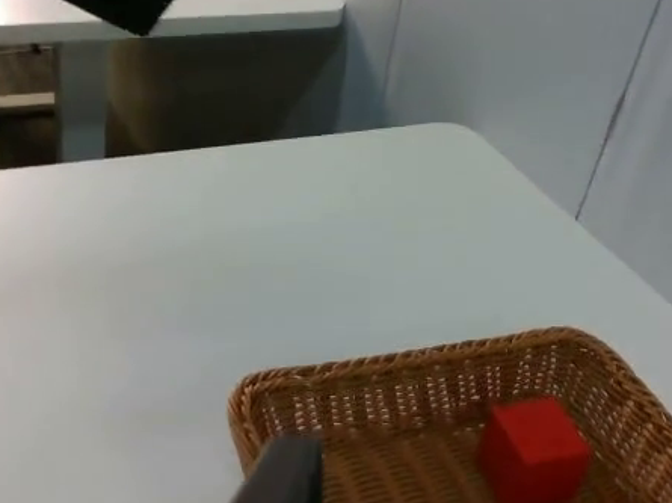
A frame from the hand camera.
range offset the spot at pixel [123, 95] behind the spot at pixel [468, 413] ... 1.131 metres
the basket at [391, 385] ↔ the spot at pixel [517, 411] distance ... 0.086 metres
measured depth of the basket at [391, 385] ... 0.636 metres
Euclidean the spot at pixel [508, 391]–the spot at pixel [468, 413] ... 0.034 metres
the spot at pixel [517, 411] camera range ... 0.610 metres
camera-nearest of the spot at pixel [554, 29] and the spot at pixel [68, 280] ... The spot at pixel [68, 280]
